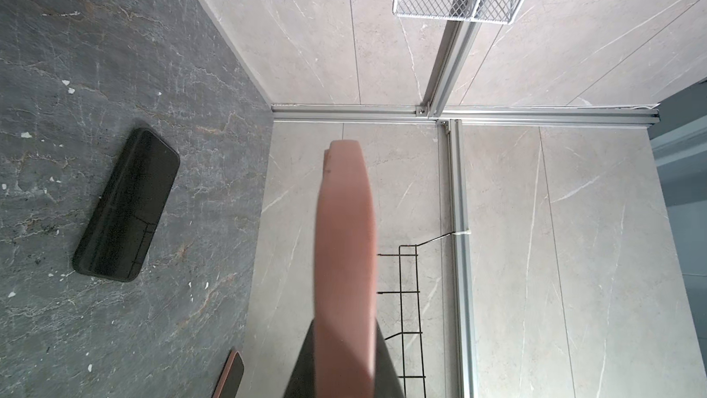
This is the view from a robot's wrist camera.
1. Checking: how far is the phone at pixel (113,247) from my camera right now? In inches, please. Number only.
11.6
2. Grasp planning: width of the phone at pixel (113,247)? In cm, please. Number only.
6.9
